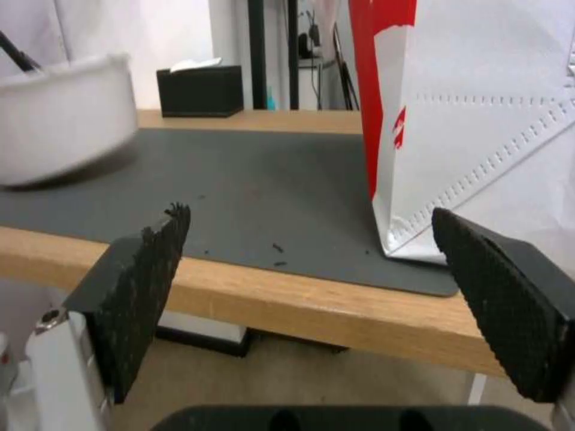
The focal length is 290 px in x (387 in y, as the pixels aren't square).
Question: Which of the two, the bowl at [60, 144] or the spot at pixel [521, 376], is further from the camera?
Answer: the bowl at [60, 144]

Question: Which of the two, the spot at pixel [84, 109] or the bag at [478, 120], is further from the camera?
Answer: the spot at pixel [84, 109]

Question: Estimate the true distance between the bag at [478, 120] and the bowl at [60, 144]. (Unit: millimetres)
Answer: 455 millimetres

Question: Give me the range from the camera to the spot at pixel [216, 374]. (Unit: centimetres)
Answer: 120.4 centimetres

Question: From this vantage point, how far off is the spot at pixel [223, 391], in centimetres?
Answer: 114.7 centimetres

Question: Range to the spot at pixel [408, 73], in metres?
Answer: 0.206 metres

